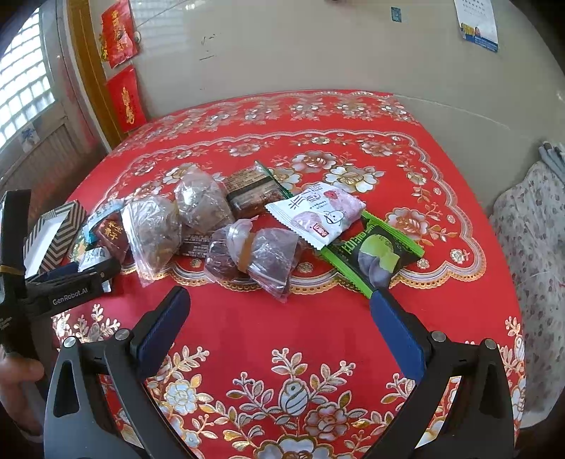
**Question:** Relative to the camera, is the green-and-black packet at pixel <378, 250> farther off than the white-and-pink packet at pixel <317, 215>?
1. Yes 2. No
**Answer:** 2. No

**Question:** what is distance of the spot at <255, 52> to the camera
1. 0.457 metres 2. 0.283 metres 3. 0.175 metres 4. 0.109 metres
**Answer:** 1. 0.457 metres

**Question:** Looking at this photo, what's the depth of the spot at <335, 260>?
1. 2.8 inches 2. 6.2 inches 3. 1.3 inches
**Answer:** 2. 6.2 inches

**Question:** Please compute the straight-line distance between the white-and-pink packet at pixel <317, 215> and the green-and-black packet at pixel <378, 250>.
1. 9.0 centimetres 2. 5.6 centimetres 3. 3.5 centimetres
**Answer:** 2. 5.6 centimetres

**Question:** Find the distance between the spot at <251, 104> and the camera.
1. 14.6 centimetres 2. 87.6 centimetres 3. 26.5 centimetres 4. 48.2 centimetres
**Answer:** 4. 48.2 centimetres

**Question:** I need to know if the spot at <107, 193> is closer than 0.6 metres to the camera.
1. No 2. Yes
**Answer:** 2. Yes

